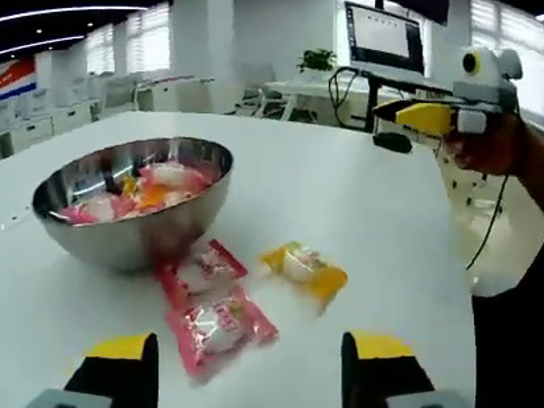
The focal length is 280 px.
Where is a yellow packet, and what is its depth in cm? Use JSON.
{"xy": [305, 268], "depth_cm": 22.6}
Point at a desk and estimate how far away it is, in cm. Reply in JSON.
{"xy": [310, 89], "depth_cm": 201.0}
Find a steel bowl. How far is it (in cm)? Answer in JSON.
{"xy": [134, 198], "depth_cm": 26.8}
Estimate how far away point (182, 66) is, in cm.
398.5
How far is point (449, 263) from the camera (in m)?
0.241
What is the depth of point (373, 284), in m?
0.229
